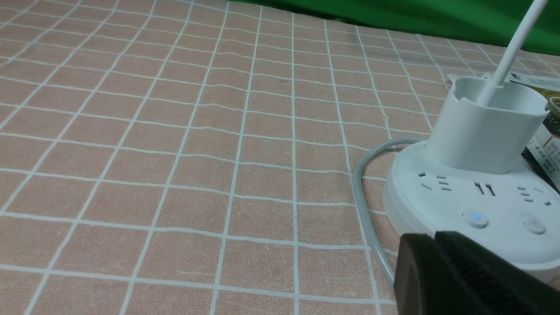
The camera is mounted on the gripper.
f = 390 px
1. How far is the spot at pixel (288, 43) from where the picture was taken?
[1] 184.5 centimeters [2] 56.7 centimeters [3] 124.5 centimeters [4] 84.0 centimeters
[2]
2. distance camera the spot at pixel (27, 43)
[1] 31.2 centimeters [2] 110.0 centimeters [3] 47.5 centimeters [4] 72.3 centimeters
[3]
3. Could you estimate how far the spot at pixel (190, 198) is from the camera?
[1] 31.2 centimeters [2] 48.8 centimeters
[1]
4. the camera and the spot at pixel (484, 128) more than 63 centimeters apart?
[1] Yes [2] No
[2]
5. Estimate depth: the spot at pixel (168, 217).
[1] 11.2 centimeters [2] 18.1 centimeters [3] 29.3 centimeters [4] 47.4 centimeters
[3]
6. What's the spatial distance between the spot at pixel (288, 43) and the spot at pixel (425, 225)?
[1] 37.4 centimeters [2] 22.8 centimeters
[1]
